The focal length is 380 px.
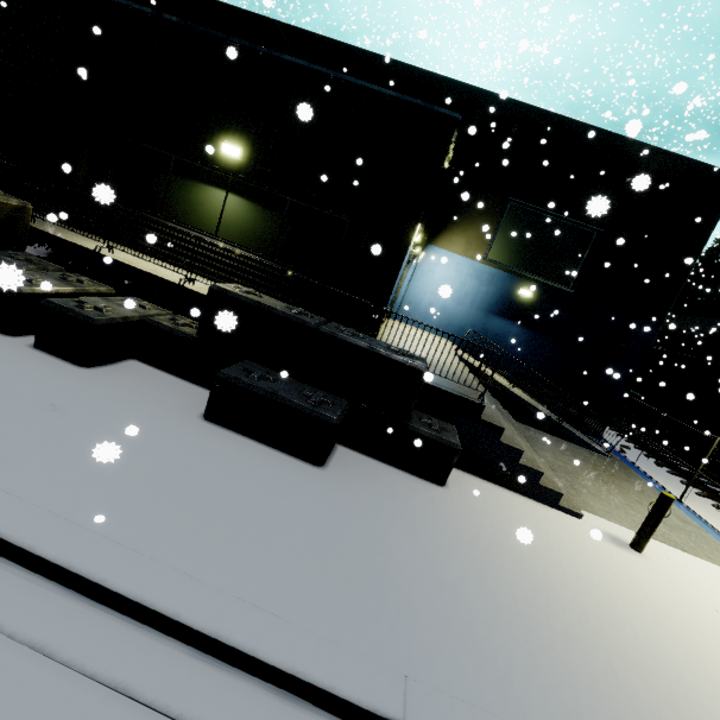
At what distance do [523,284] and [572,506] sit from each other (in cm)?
1084

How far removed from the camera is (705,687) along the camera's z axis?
4188 mm

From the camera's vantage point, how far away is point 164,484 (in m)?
4.20

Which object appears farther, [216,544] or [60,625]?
[216,544]

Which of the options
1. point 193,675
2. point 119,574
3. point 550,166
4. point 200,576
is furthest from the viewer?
point 550,166

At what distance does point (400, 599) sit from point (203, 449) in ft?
9.88

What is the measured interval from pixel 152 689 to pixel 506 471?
20.6ft

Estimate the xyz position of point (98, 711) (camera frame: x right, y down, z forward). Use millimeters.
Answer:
(-1679, 2252, 2479)

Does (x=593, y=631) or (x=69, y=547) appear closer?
(x=69, y=547)

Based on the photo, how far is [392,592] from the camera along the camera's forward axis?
389 cm

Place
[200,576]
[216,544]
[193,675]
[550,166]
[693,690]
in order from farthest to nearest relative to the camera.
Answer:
[550,166], [693,690], [216,544], [200,576], [193,675]

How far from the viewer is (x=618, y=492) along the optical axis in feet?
32.7

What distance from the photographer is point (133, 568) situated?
3.13 m

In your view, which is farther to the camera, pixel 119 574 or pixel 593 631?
pixel 593 631

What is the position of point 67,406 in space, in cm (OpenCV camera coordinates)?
(-373, 60, 490)

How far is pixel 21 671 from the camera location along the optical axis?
8.27ft

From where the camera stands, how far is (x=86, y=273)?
788cm

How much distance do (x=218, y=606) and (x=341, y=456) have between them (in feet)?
10.8

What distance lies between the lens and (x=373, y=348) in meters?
6.26

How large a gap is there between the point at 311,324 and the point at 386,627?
429 centimetres

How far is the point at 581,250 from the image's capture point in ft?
50.8

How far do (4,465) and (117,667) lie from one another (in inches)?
90.6

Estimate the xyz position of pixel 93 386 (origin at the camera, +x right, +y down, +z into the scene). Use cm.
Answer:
(-387, 39, 557)
